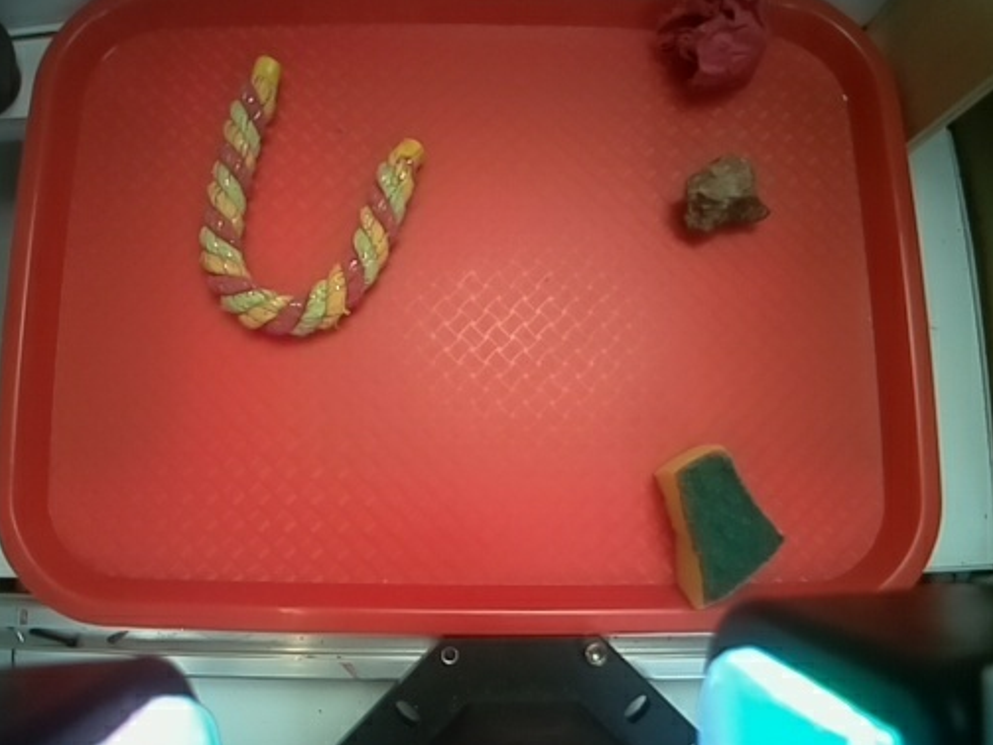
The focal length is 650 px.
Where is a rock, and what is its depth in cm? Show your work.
Location: (722, 196)
Edges: (686, 200), (756, 188)
Apparent span = sqrt((756 - 686)^2 + (200 - 188)^2) = 71 px
Real span ≈ 3.2 cm
Distance from the camera = focal length * real span / apparent span = 650 * 3.2 / 71 = 29.3 cm
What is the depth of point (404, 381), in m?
0.290
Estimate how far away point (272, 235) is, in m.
0.294
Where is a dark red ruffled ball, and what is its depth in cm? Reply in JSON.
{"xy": [716, 34], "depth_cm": 28.5}
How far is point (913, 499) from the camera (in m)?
0.277
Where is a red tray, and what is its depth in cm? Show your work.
Location: (458, 525)
Edges: (10, 302), (921, 302)
Apparent span = 921 - 10 = 911 px
Real span ≈ 40.7 cm
Distance from the camera = focal length * real span / apparent span = 650 * 40.7 / 911 = 29.0 cm
